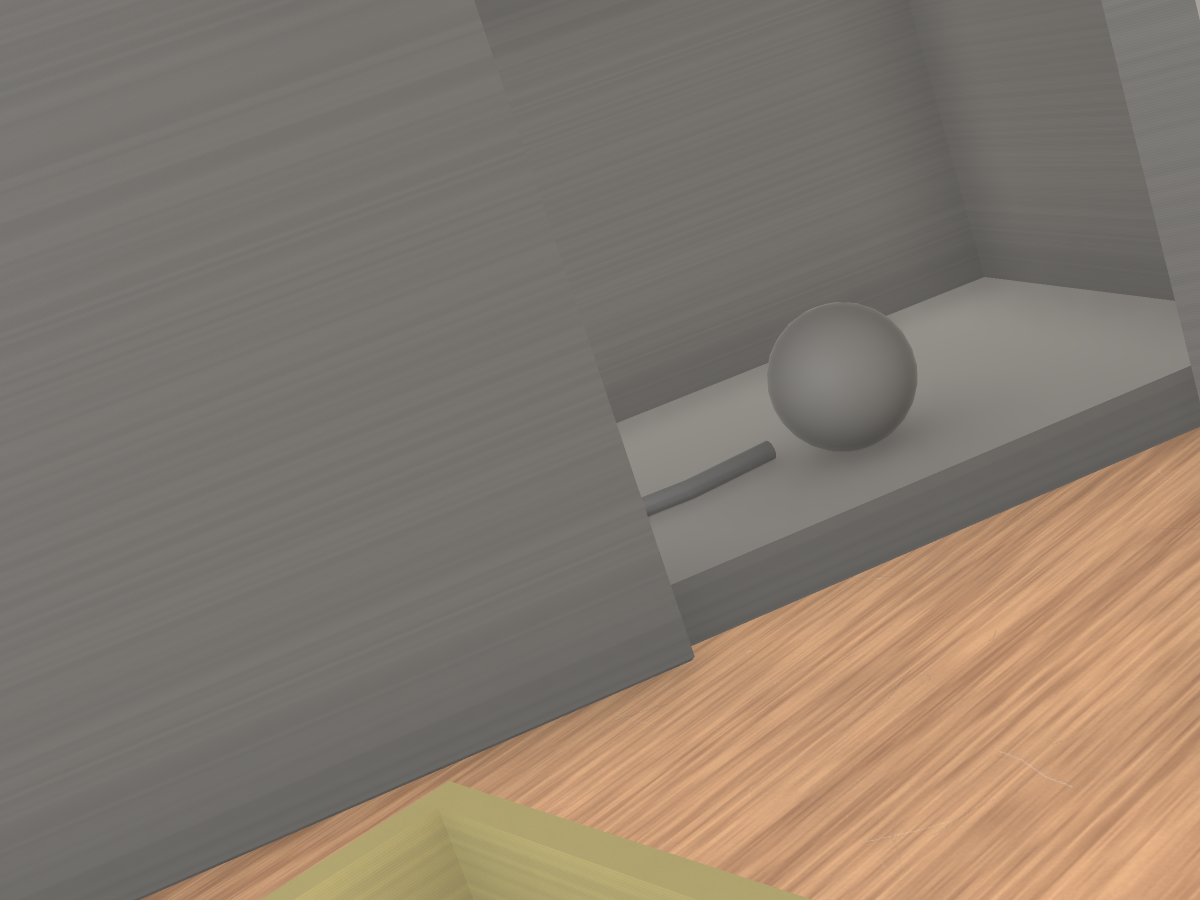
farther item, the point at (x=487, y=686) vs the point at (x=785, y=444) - the point at (x=785, y=444)
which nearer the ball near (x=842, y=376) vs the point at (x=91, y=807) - the point at (x=91, y=807)
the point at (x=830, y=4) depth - 24.4 inches
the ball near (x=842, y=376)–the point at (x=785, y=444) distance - 2.2 inches
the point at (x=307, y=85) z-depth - 15.0 inches
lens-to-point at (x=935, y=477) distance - 17.9 inches
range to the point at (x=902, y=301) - 25.4 inches
